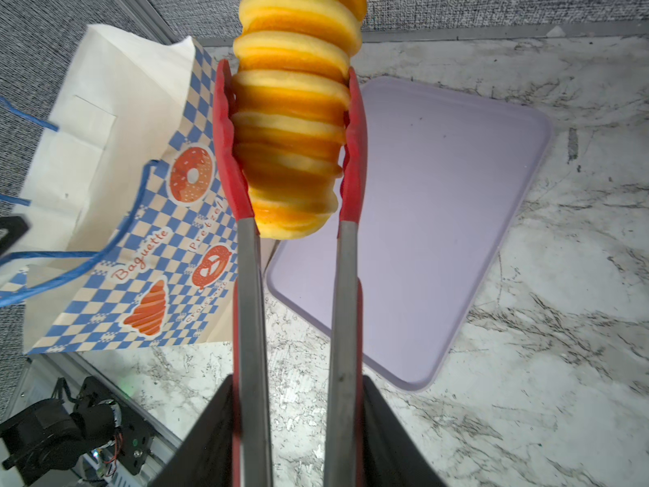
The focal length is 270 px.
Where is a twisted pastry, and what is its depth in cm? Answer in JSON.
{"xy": [295, 46], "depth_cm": 10.9}
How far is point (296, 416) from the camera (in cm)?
38.8
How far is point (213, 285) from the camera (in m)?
0.328
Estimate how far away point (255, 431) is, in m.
0.072
